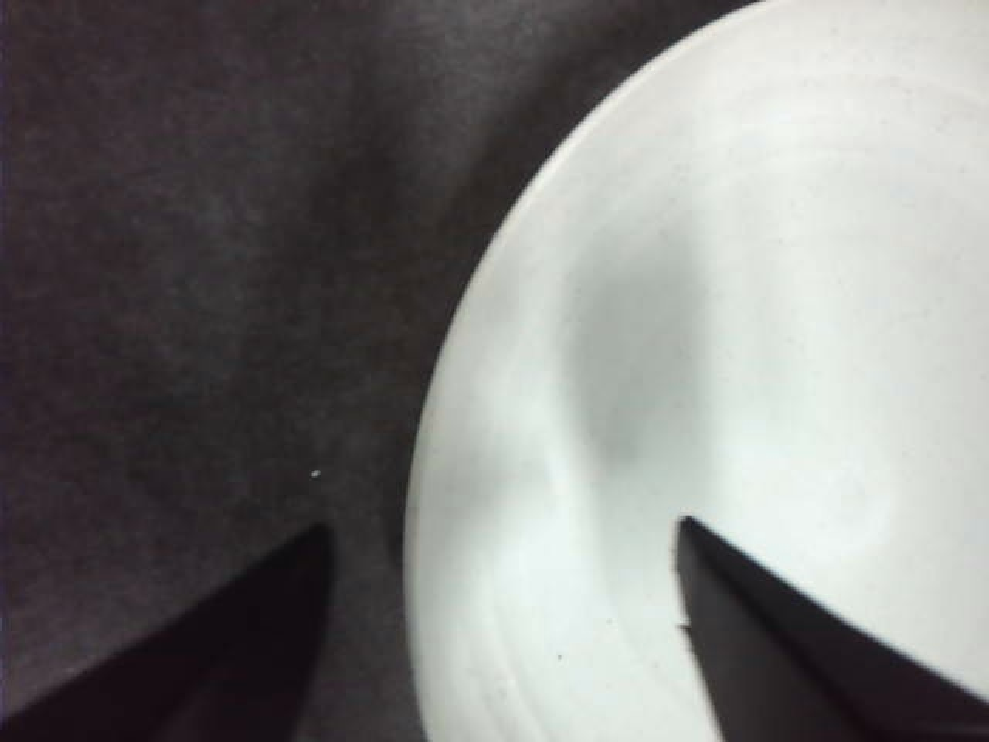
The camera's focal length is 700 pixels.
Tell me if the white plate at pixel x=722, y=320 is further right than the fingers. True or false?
True

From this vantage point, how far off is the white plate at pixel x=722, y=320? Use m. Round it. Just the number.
0.15

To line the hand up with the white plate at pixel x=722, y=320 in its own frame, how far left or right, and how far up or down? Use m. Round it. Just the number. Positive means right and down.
(0.04, -0.03)

